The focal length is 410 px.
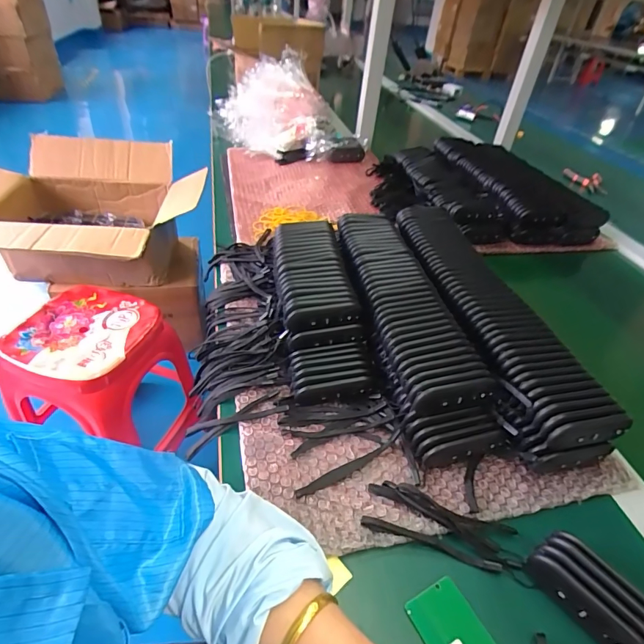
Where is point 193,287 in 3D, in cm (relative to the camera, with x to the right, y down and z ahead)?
(-42.3, -11.4, 135.0)

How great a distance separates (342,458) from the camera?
43.3cm

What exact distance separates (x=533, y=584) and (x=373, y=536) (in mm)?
144

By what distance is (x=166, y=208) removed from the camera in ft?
4.580

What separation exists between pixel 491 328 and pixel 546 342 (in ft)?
0.208

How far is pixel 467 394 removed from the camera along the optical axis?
433mm

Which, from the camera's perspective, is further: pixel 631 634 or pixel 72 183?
pixel 72 183

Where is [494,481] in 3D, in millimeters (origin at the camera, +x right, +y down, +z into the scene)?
(179, 166, 427)

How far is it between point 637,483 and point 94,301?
110.2 cm

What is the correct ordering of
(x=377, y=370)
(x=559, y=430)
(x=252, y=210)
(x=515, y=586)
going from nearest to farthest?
(x=515, y=586), (x=559, y=430), (x=377, y=370), (x=252, y=210)

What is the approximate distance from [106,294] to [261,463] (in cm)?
81.2

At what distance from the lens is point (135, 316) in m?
0.997

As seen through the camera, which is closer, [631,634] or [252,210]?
[631,634]

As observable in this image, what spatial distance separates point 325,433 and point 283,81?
1049 mm

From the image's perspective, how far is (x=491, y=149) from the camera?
1.106 meters

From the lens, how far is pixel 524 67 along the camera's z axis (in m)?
1.173

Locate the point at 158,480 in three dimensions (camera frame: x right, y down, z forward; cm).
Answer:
(-12.5, 12.1, 31.3)

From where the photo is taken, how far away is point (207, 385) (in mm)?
514

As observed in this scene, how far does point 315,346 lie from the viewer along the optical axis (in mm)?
506

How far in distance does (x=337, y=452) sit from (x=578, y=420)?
24.1cm

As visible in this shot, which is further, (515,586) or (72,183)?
(72,183)

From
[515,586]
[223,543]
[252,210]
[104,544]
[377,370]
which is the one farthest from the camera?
[252,210]

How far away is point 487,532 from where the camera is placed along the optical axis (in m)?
0.386
